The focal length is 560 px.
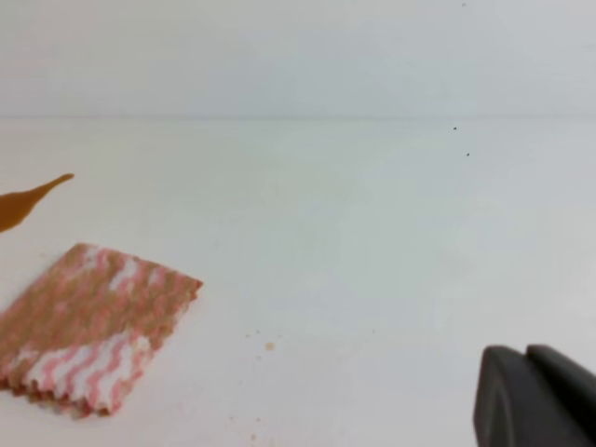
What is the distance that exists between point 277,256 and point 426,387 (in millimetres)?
151

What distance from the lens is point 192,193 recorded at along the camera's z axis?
501mm

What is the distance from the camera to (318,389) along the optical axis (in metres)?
0.346

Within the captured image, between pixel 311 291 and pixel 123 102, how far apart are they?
0.314m

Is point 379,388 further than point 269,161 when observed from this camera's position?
No

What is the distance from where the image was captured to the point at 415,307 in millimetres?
411

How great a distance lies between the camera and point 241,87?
59.8 cm

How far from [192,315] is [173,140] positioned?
0.246 meters

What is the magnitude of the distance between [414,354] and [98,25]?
0.415 m

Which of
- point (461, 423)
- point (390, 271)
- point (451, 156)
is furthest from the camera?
point (451, 156)

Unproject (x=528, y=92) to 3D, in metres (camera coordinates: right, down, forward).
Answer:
(0.273, -0.167, 0.648)

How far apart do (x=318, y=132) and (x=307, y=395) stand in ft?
1.128

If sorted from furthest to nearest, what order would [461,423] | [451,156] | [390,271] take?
[451,156] → [390,271] → [461,423]

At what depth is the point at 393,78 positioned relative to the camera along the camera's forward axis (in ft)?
2.017

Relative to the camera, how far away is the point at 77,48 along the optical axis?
54.9 centimetres

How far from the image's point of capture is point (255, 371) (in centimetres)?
35.3

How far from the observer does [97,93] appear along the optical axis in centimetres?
58.0

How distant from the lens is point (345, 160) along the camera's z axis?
1.876 feet

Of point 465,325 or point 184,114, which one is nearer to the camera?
point 465,325

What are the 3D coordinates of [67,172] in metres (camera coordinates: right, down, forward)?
(-0.196, -0.060, 0.507)

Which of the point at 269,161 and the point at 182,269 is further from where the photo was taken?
the point at 269,161

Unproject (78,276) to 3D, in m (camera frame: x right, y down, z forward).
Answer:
(-0.145, 0.025, 0.396)

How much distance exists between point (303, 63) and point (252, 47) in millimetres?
55
